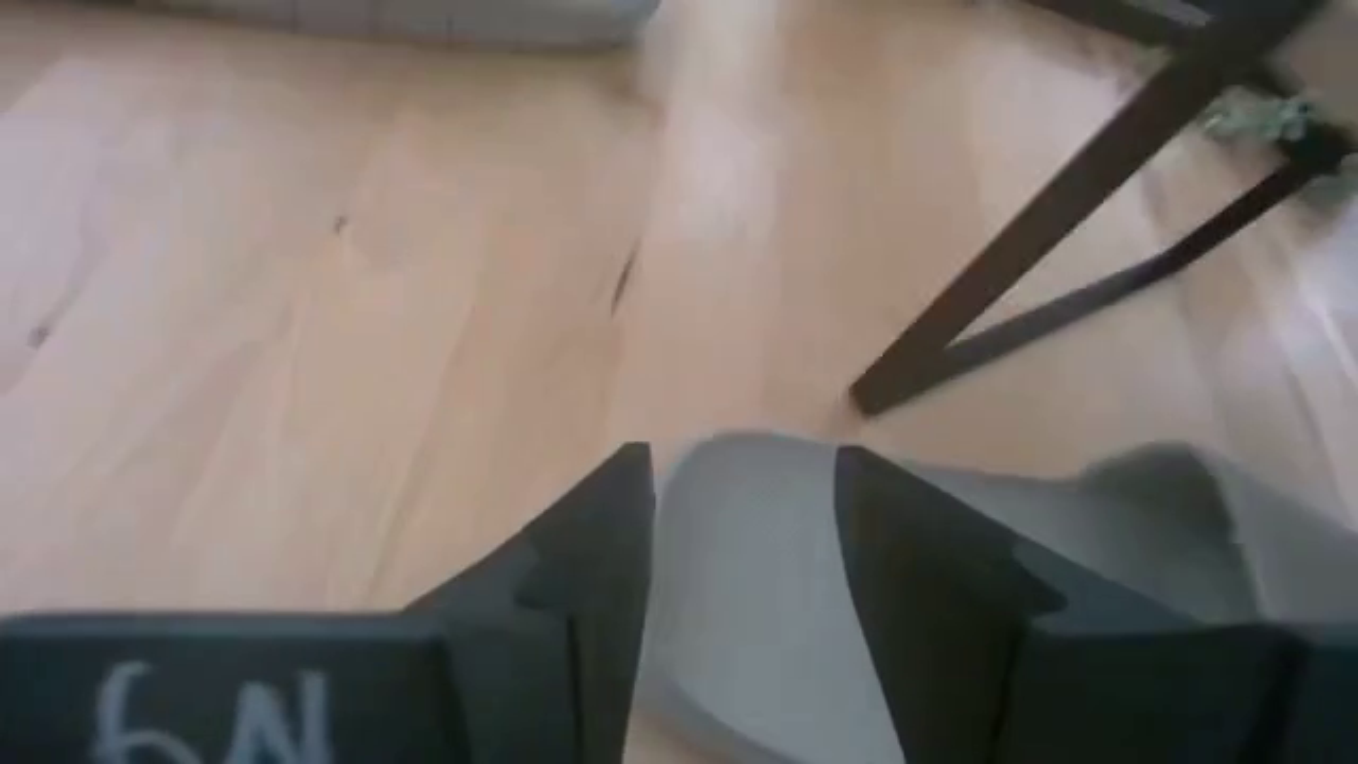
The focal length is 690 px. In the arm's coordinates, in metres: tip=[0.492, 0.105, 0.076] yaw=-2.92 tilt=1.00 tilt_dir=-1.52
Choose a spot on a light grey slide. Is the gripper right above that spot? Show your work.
Light grey slide: at (1161, 518)
Going straight down, the gripper lands at: (650, 618)
Offset right in the picture ≈ 0.132 m
Offset up in the picture ≈ 0.028 m
Picture right, in the arm's axes = (cos(yaw), sin(yaw)) = (cos(-2.92), sin(-2.92)) = (-0.976, -0.220)
Picture up, in the arm's axes = (-sin(yaw), cos(yaw)) = (0.220, -0.976)
Move = offset right × picture right + offset up × picture up = 0.132 × (-0.976, -0.220) + 0.028 × (0.220, -0.976) = (-0.123, -0.056) m
Target = tip + move = (0.492, 0.105) + (-0.123, -0.056) = (0.369, 0.049) m
Distance to move = √((-0.123)² + (-0.056)²) = 0.135 m
Lined up (within 0.02 m)? 0.135 ≥ 0.02, so no
